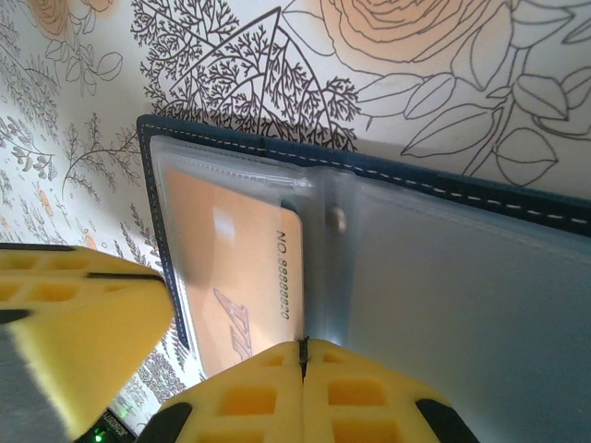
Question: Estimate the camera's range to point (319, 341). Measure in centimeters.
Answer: 9 cm

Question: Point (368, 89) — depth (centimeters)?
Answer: 7 cm

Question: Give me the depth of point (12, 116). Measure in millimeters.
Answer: 213 mm

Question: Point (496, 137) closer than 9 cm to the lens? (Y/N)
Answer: Y

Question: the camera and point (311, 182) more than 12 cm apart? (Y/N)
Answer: N

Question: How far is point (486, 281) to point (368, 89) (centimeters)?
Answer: 4 cm

